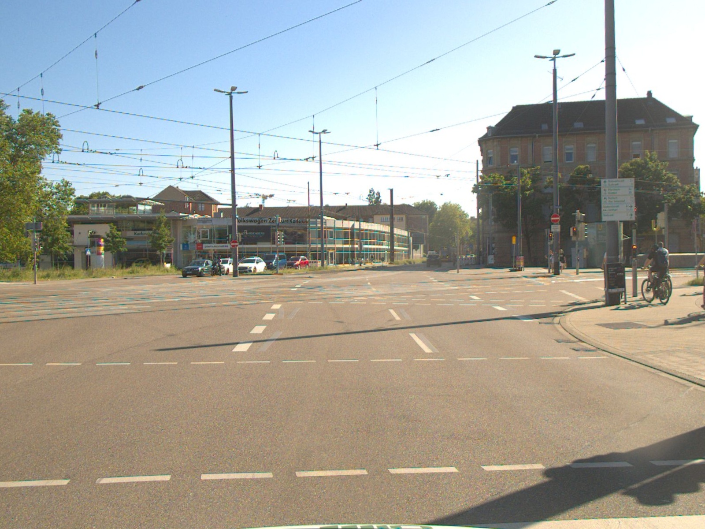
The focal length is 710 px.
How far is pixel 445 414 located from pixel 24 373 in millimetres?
5860

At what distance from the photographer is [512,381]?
941 cm

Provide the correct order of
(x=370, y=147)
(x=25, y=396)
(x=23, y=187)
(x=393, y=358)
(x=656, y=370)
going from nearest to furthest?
(x=25, y=396)
(x=656, y=370)
(x=393, y=358)
(x=370, y=147)
(x=23, y=187)

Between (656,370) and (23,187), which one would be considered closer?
(656,370)

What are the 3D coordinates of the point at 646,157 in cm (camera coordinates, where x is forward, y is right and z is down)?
(7831, 3212, -1112)

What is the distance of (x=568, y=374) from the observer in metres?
9.97

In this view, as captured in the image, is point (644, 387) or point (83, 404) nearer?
point (83, 404)

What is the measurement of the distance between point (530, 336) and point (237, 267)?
4199 centimetres

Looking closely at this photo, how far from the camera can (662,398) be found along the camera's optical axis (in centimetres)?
822

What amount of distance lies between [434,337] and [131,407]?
787 centimetres

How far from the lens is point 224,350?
1225cm

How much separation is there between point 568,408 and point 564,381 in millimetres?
1886

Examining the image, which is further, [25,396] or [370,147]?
[370,147]

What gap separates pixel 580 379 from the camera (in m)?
9.48

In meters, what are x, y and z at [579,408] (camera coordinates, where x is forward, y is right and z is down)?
(7.50, 2.37, 1.44)

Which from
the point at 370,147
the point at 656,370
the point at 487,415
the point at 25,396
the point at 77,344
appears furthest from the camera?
the point at 370,147

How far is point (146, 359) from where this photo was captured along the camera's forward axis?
36.0ft

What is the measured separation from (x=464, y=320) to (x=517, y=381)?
8.66 m

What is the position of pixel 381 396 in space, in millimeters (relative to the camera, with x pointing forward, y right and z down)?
(8120, 326, 1440)

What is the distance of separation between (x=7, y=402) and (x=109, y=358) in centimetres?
346

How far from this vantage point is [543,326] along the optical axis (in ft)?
54.5

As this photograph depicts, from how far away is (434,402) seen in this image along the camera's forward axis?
7.74 meters

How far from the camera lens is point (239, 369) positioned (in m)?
10.1
